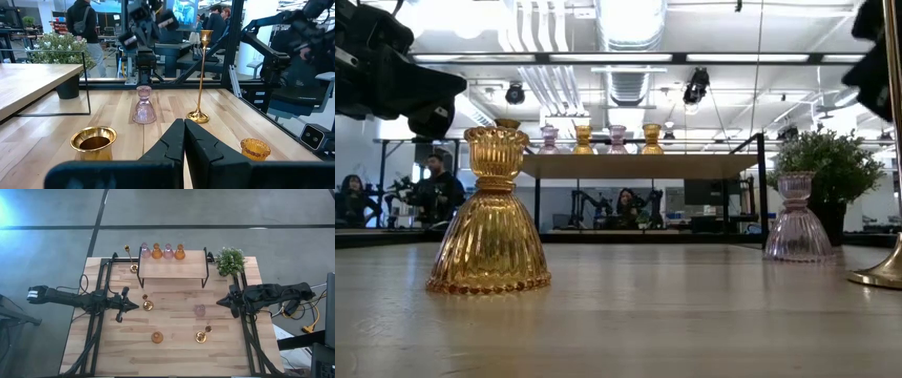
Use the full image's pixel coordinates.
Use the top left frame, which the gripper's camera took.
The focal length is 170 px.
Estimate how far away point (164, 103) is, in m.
0.593
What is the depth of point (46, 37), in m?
0.517
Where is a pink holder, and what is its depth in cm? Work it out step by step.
Location: (144, 105)
Endpoints: (144, 85), (144, 124)
Size in pixels = 124 - 85 = 39 px
Real size ≈ 10.4 cm
Depth = focal length * real size / size in pixels = 170 * 10.4 / 39 = 45.3 cm
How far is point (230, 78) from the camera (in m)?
0.754
